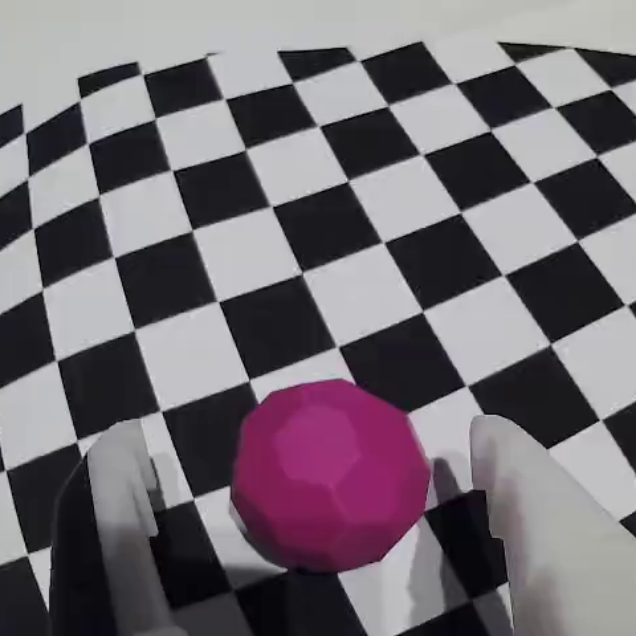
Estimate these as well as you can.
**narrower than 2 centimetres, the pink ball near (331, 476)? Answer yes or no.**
No.

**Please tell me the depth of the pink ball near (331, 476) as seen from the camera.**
Approximately 10.6 centimetres.

